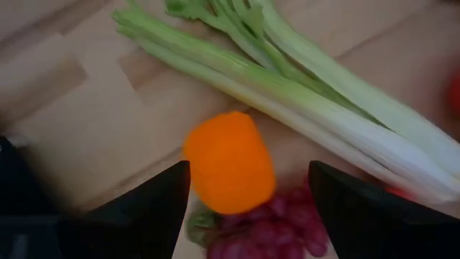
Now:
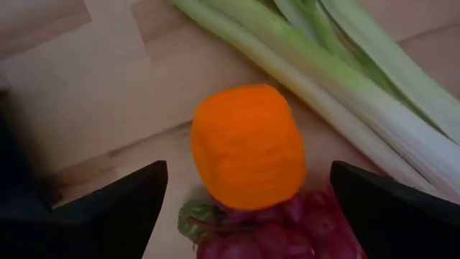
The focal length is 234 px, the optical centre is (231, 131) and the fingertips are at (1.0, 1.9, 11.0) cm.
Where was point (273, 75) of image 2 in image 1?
[243, 101]
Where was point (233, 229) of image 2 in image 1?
[232, 231]
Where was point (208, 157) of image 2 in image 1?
[199, 179]
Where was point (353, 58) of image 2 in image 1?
[305, 78]
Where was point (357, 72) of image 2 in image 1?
[309, 89]
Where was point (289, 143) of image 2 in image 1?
[259, 158]
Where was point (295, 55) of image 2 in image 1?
[257, 84]
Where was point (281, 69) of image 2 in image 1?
[248, 96]
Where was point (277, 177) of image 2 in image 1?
[253, 185]
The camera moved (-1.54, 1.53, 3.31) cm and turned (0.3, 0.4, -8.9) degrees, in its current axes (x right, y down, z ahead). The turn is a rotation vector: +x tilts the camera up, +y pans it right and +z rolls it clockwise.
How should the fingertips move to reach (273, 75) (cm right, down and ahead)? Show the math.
In image 1: (243, 101)
Lens distortion: small
With the camera's turn undone = (243, 101) rotated by (-0.3, -0.4, 8.9) degrees = (246, 104)
Disparity in y = 104 - 75 = 29 px
Pixels from centre = 104 - 131 = -27 px
Depth = (focal length * move down - pixels from centre * move ahead) / disparity = (234 * 1.53 - (-27) * 3.31) / 29 = (358.02 - (-89.37)) / 29 = 447.39 / 29 = 15.4 cm
Right of the camera = (x - centre x) * depth / focal length = (273 - 231) * 15.4 / 234 = 2.8 cm
Down from the camera = (y - centre y) * depth / focal length = (75 - 131) * 15.4 / 234 = -3.7 cm
From the fingertips = (right, down, depth) - fingertips = (2.8, -3.7, 15.4) - (1.0, 1.9, 11.0) = (1.8, -5.6, 4.4) cm
Would the fingertips close on that exact spot? no
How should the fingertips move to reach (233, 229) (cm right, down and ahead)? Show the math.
In image 1: (232, 231)
Lens distortion: small
With the camera's turn undone = (232, 231) rotated by (-0.3, -0.4, 8.9) degrees = (215, 231)
Disparity in x = 215 - 233 = -18 px
Pixels from centre = 215 - 231 = -16 px
Depth = (focal length * move right - pixels from centre * move ahead) / disparity = (234 * (-1.54) - (-16) * 3.31) / (-18) = (-360.36 - (-52.96)) / (-18) = -307.4 / (-18) = 17.1 cm
Right of the camera = (x - centre x) * depth / focal length = (233 - 231) * 17.1 / 234 = 0.1 cm
Down from the camera = (y - centre y) * depth / focal length = (229 - 131) * 17.1 / 234 = 7.2 cm
From the fingertips = (right, down, depth) - fingertips = (0.1, 7.2, 17.1) - (1.0, 1.9, 11.0) = (-0.9, 5.3, 6.1) cm
Would the fingertips close on that exact spot? no
